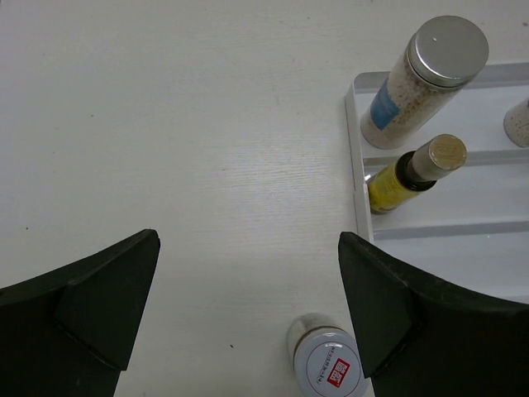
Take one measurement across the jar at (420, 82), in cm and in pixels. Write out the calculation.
Physical span ≈ 5.7 cm
Edges: (398, 60), (444, 105)
Span in pixels = sqrt((444 - 398)^2 + (105 - 60)^2) = 64 px
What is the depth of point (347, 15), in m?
0.431
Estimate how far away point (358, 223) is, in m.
0.371
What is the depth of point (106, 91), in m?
0.414
